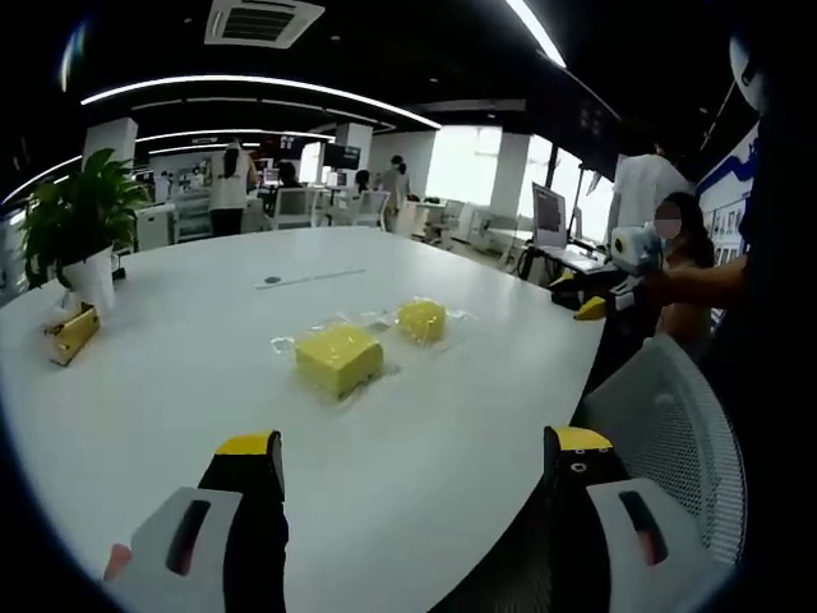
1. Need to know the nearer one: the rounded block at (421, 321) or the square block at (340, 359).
The square block.
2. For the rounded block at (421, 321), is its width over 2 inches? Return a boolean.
True
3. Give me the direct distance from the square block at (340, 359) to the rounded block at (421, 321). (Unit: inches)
6 inches.
